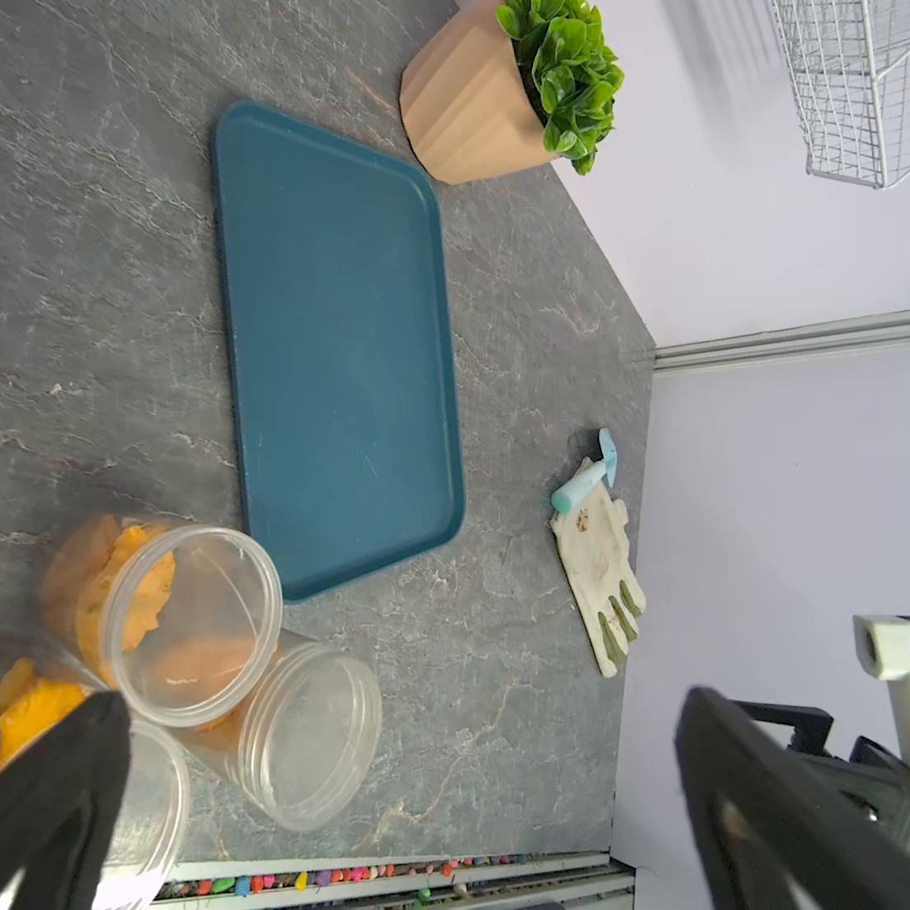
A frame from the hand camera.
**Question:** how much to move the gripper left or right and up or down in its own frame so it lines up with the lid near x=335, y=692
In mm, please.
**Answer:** 23mm to the left, then 121mm down

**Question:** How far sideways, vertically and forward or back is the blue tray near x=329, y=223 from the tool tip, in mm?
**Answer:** 43mm to the left, then 19mm up, then 359mm forward

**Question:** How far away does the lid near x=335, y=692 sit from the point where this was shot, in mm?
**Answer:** 238mm

